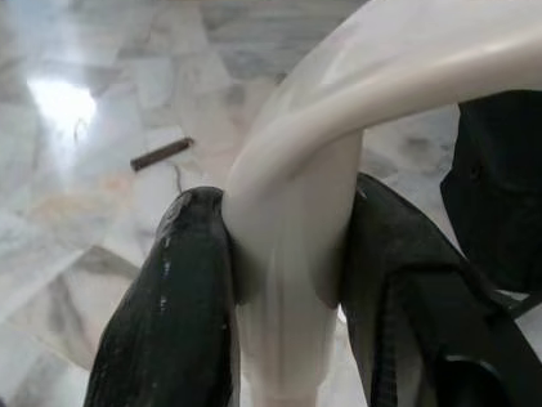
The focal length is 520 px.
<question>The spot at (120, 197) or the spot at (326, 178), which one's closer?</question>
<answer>the spot at (326, 178)</answer>
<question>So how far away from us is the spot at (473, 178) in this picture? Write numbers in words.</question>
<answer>forty-two inches</answer>
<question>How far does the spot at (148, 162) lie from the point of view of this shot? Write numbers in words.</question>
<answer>fifty-four inches</answer>
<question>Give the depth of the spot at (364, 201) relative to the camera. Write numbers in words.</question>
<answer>three inches</answer>
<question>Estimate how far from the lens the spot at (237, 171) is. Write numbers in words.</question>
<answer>three inches</answer>
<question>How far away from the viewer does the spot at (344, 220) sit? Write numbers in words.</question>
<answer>three inches</answer>
